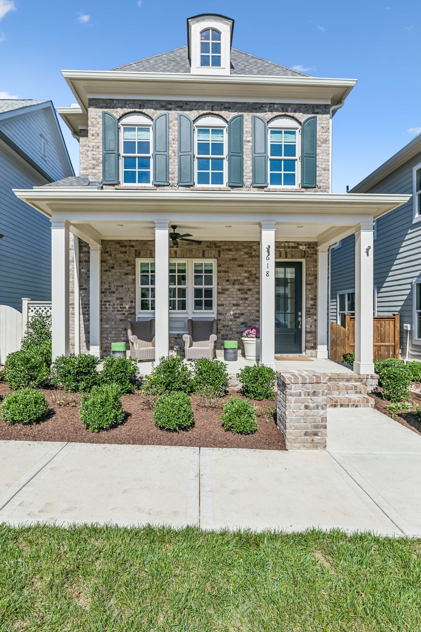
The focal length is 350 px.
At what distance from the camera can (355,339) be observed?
7.05 metres

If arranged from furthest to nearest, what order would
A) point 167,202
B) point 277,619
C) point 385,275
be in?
1. point 385,275
2. point 167,202
3. point 277,619

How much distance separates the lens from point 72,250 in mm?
8766

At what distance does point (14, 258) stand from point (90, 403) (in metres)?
8.73

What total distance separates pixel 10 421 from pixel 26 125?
11504 mm

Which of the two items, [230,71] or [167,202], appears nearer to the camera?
[167,202]

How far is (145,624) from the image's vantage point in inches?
66.8

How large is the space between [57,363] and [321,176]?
23.3 feet

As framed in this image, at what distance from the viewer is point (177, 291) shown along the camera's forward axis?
9.20 metres

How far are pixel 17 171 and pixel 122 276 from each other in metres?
5.90

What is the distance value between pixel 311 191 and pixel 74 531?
8110mm

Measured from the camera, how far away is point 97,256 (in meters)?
8.67

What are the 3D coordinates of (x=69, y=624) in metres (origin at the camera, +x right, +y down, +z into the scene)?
(-0.68, 1.48, 1.69)

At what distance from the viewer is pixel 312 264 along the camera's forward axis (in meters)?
9.02

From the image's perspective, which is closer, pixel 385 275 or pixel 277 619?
pixel 277 619

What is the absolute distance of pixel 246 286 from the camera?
9102 millimetres

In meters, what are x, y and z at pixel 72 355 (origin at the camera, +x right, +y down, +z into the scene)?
(-2.36, 0.68, 6.07)

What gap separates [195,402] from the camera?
5.29 metres

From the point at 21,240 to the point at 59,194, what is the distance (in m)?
6.30

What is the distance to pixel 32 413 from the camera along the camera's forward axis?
434 cm

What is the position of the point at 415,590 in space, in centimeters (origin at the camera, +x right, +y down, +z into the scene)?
(113, 151, 194)

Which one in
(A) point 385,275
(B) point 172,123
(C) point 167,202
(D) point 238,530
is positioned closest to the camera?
(D) point 238,530

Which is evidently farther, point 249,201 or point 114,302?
point 114,302
